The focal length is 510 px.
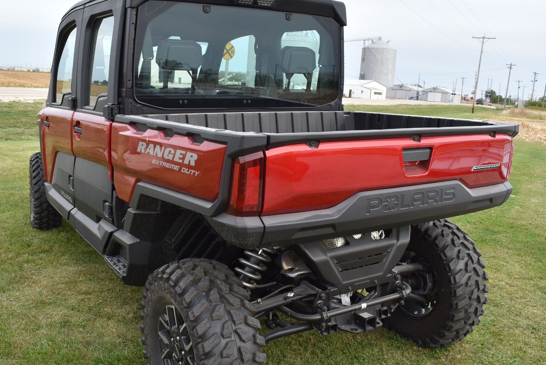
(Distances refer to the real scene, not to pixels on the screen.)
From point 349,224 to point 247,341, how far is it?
72 cm

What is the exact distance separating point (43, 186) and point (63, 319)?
6.57ft

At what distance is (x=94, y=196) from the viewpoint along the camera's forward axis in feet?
11.7

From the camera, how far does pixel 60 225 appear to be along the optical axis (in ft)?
18.3

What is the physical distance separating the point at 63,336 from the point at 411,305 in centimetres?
237

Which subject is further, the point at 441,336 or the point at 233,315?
the point at 441,336

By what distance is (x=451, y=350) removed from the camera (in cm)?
353

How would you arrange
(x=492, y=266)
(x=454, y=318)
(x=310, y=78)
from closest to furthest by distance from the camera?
(x=454, y=318) < (x=310, y=78) < (x=492, y=266)

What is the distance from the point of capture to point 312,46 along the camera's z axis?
12.7ft

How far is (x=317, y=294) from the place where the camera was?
8.96 ft

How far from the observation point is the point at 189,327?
2.42m

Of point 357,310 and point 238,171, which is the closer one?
point 238,171

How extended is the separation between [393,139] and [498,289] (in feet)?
8.88

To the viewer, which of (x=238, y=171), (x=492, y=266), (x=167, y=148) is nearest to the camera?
(x=238, y=171)

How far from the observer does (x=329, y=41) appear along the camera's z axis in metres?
3.93

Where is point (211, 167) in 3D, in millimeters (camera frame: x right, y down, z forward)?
(-270, -67, 2233)

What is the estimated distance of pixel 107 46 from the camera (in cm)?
336

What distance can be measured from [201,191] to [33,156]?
3771 mm

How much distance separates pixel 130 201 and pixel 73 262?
6.74 ft

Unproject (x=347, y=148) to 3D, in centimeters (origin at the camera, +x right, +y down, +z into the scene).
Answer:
(34, -16, 236)

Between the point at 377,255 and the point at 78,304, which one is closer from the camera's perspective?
the point at 377,255

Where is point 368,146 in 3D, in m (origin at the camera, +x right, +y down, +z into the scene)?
(0.45, -0.17, 2.43)

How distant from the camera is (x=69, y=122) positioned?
3.91 meters
